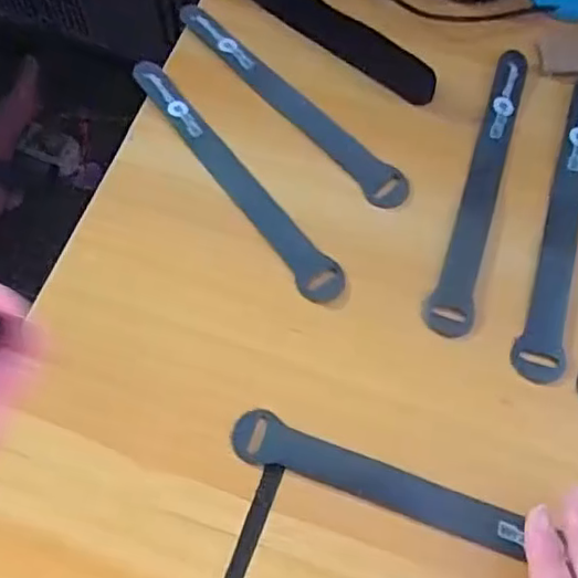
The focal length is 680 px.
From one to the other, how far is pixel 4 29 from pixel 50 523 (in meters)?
0.781

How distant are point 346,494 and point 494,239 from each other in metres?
0.173

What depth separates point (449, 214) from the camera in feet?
1.348

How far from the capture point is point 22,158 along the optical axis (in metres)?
0.984

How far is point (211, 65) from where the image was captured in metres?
0.458

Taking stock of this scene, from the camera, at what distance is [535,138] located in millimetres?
440

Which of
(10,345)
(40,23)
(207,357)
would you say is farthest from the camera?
(40,23)

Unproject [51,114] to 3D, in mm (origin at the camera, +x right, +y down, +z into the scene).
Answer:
(-351, -258, 991)

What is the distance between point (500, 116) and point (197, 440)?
282mm

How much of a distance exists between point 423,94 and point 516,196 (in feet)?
0.306

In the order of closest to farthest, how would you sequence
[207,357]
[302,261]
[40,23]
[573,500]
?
[573,500], [207,357], [302,261], [40,23]

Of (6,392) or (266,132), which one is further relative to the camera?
(266,132)

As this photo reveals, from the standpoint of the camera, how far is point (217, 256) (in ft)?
1.240

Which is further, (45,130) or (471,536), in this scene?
(45,130)

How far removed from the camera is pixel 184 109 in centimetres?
44.2

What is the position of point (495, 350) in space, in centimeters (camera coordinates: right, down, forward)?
(11.0, 3.3, 36.8)

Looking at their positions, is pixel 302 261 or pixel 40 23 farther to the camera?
pixel 40 23

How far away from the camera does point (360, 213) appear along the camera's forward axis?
16.21 inches

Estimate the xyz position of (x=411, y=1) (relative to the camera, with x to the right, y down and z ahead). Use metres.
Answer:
(0.088, -0.207, 0.495)

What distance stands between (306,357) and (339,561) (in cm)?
10.1

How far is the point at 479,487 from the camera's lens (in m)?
0.331

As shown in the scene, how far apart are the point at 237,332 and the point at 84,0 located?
0.778 metres

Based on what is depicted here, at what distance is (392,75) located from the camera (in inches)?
18.06
